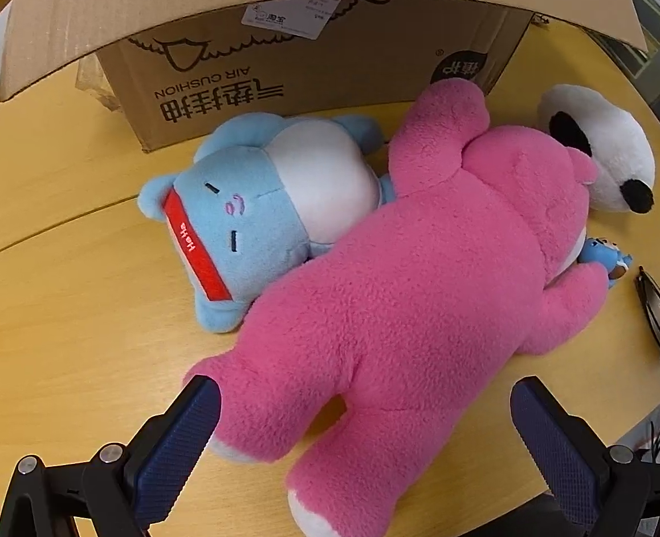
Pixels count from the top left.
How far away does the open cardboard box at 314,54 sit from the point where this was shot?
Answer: 28.1 centimetres
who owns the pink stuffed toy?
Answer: can't tell from the photo
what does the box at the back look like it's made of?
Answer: brown cardboard
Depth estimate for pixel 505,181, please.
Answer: 22.3 centimetres
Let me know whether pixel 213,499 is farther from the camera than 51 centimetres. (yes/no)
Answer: no
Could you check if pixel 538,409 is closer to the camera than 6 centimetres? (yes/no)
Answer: no
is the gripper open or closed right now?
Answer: open
